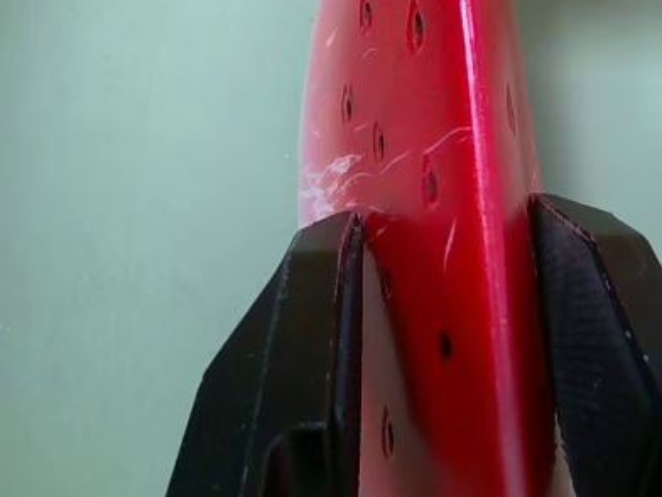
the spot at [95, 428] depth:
12.9 centimeters
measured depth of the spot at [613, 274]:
6.8 centimeters
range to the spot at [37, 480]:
12.7 centimeters
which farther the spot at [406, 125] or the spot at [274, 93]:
the spot at [274, 93]
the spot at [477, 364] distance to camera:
7.3 centimeters
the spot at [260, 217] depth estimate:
13.6 centimeters
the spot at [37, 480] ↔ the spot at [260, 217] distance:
6.2 centimeters
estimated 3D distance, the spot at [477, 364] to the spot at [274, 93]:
8.5 centimeters
